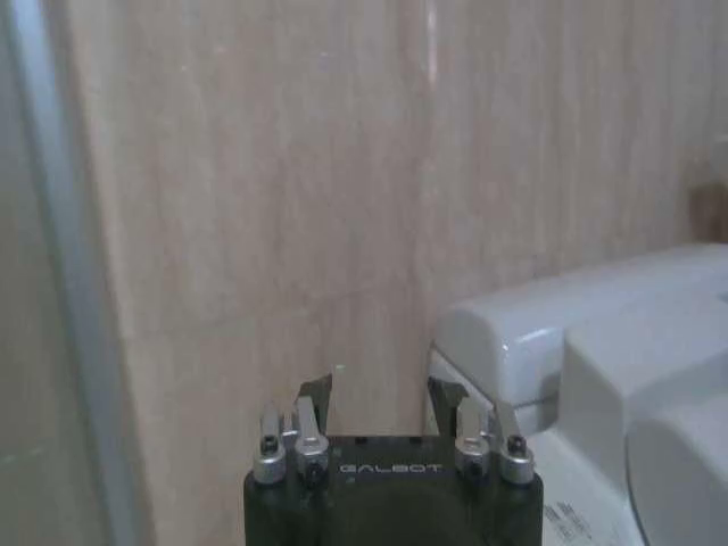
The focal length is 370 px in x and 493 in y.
Prompt: Does pixel column 595, row 76 lie beyond 1000 millimetres of the camera? Answer yes or no.
Response: no

Prompt: From where this photo was taken, how far away is pixel column 110, row 224 (millimetres)? A rough figure will do.
Response: 381 millimetres

Prompt: Distance of pixel column 57, row 503 from camera < 700 millimetres? Answer yes or no.
Response: yes

Prompt: Let me know the depth of pixel column 428, row 369. In millimetres, please. A rough figure will do.
Response: 509 millimetres

Prompt: What is the Euclidean distance between pixel column 146, row 507 and pixel column 57, row 503 (millimetres)? A rough figure will do.
Response: 90 millimetres

Prompt: Give me the range from the camera to pixel column 71, row 321. In millimetres, please. A rough figure will do.
Response: 352 millimetres

Prompt: Camera-to-pixel column 165, row 81 range (millimetres)? A rough figure will do.
Response: 381 millimetres

